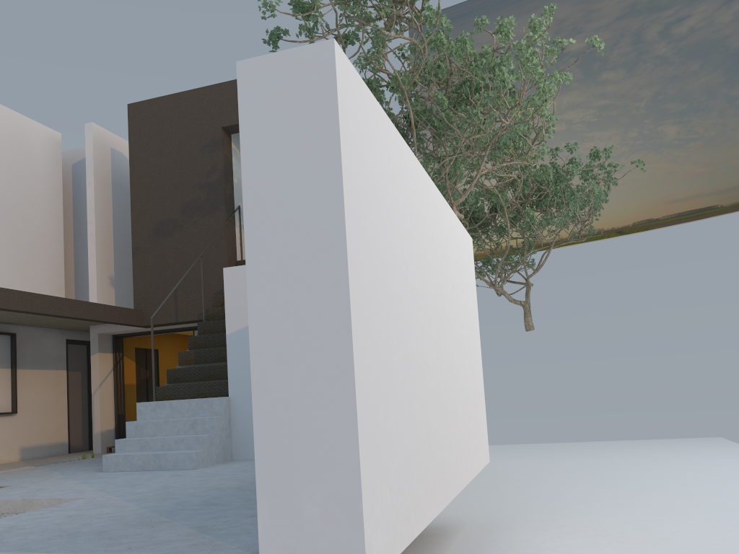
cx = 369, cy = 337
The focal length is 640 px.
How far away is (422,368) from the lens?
394 cm

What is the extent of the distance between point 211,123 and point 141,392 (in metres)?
5.10

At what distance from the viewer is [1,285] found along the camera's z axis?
1011cm

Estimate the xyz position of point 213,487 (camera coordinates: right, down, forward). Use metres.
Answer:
(-1.25, 1.21, 5.12)

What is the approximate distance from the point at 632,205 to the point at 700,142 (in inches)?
91.0

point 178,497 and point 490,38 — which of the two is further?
point 490,38

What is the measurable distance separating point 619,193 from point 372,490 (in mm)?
18057

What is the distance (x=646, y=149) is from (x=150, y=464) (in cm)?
1669

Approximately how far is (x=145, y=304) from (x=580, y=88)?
50.0 ft

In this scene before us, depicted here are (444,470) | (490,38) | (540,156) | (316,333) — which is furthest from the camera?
(490,38)

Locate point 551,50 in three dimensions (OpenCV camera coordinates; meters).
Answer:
(2.28, -3.59, 7.99)

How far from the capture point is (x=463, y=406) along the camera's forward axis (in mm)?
5317

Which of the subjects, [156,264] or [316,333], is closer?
[316,333]

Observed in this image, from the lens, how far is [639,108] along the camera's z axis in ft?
60.0

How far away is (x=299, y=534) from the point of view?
271 cm

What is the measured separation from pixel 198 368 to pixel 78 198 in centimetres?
630

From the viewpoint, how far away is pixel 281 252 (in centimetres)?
282

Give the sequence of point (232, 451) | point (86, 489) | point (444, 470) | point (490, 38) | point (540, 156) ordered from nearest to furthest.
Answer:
point (444, 470), point (86, 489), point (232, 451), point (540, 156), point (490, 38)

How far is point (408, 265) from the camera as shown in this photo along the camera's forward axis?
3807 mm

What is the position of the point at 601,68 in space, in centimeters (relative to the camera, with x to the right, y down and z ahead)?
(692, -803, 1901)

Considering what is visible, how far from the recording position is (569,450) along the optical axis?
1298 cm

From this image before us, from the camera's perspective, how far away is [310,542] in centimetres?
269

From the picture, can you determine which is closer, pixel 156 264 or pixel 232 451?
pixel 232 451
